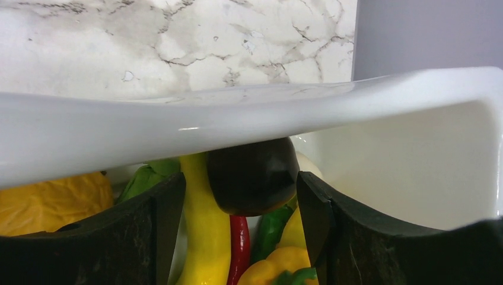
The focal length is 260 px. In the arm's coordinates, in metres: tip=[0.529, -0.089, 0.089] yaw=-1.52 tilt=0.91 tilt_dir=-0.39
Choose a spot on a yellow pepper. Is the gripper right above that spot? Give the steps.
Yellow pepper: at (204, 271)
Spot straight below the gripper: (241, 175)
Gap right in the picture ≈ -0.012 m
Gap up in the picture ≈ -0.072 m
Picture right, in the arm's axes = (cos(yaw), sin(yaw)) = (cos(-1.52), sin(-1.52)) = (0.051, -0.999)
Picture up, in the arm's axes = (-sin(yaw), cos(yaw)) = (0.999, 0.051)
Move = gap right * picture right + gap up * picture up = -0.012 * (0.051, -0.999) + (-0.072) * (0.999, 0.051) = (-0.073, 0.008) m
Target = tip + move = (0.529, -0.089) + (-0.073, 0.008) = (0.456, -0.081) m
Length of the move = sqrt((-0.073)^2 + 0.008^2) = 0.073 m
Lined up (within 0.02 m)? 0.073 >= 0.02, so no
